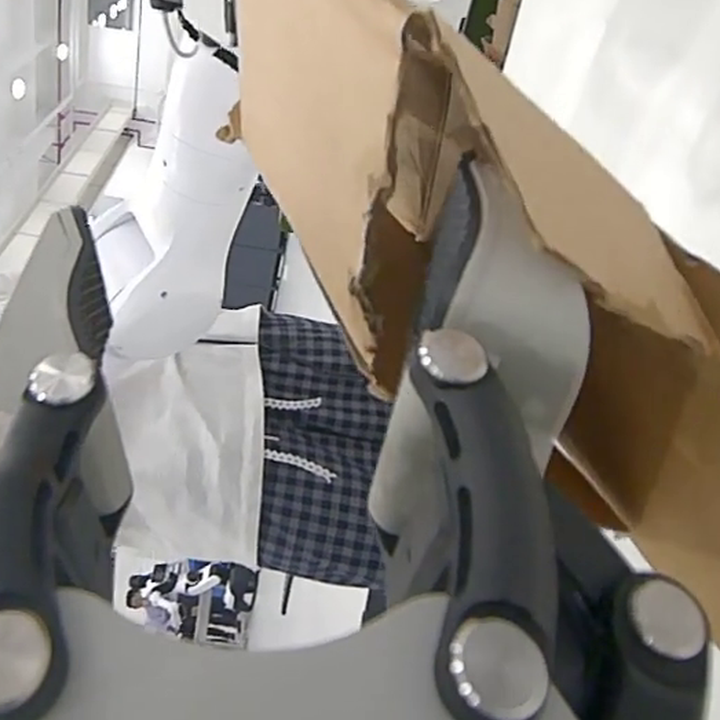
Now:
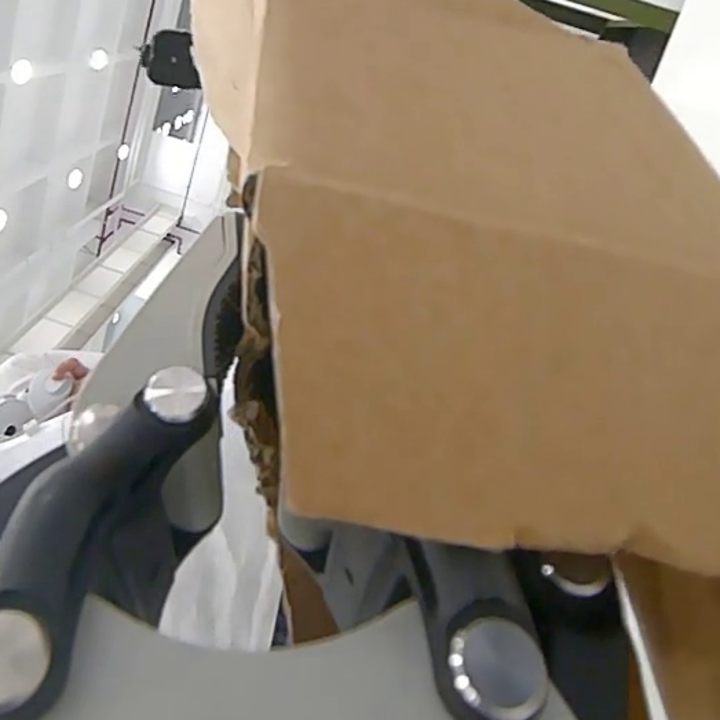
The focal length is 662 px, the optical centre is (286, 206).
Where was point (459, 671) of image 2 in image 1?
on the gripper
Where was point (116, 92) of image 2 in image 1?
out of view
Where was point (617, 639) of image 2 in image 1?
on the gripper
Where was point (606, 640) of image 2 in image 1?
on the gripper
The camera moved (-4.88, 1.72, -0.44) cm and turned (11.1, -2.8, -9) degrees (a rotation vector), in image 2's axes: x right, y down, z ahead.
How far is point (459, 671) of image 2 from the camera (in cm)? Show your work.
Match in image 1: it moves with the camera, so can't triangulate
Estimated depth: about 5.6 cm
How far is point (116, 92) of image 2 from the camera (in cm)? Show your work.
Match in image 1: out of view, so can't triangulate
Estimated depth: about 722.8 cm
